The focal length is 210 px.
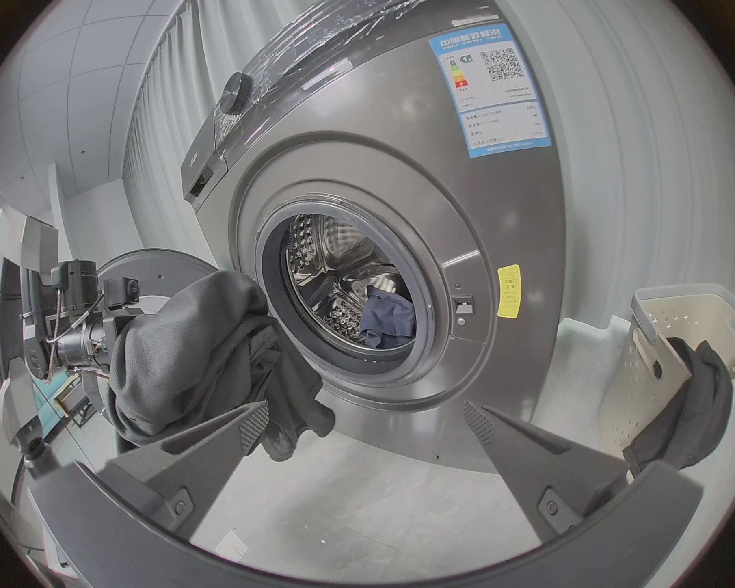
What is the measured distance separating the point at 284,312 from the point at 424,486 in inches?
20.39

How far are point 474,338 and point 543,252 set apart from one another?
11.6cm

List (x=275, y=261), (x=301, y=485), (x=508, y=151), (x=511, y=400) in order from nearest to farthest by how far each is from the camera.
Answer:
(x=508, y=151) < (x=511, y=400) < (x=275, y=261) < (x=301, y=485)

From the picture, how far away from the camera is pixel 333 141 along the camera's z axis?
183mm

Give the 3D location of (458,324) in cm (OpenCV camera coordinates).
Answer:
(10.1, 3.3, 22.3)

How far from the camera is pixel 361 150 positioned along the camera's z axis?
178mm

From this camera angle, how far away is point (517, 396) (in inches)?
8.74

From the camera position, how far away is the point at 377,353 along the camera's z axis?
41.0cm

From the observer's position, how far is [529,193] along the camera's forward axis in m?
0.132

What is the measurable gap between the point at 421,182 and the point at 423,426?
387mm

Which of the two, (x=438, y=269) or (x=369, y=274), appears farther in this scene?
(x=369, y=274)

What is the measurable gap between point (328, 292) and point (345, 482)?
543 millimetres

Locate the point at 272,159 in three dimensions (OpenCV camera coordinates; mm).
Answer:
(-119, -171, 225)

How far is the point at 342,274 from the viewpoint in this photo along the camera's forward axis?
0.669 meters

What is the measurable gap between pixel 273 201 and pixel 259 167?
0.050 metres

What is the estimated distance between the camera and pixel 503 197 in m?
0.143

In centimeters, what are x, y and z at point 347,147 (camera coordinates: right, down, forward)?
(-1.9, -14.4, 18.2)

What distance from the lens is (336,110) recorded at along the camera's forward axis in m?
0.161

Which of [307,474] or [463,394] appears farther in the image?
[307,474]

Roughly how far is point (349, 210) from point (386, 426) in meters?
0.423

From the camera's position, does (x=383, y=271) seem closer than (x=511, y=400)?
No

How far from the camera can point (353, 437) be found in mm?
543

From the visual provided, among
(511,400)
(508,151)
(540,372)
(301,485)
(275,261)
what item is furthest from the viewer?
(301,485)
